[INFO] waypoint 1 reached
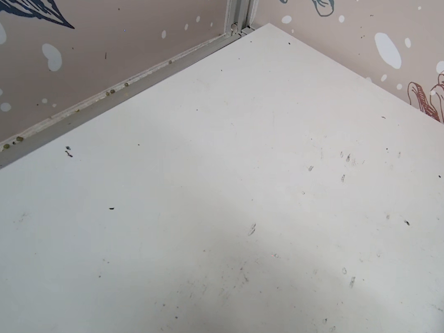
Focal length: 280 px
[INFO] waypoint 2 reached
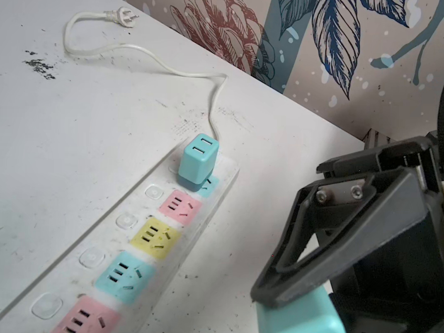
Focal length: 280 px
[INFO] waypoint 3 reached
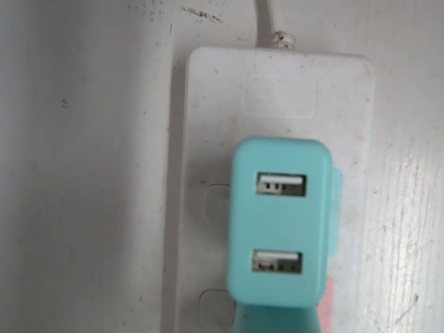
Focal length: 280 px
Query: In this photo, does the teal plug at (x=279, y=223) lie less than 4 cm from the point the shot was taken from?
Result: No
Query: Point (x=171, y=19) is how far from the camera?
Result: 15.4 cm
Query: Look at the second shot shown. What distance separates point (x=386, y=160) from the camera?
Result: 13.2 cm
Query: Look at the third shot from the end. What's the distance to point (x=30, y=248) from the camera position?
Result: 21.7 cm
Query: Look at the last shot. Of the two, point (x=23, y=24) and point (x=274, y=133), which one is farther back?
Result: Point (x=23, y=24)
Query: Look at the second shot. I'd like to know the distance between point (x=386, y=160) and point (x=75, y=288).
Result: 23.9 cm
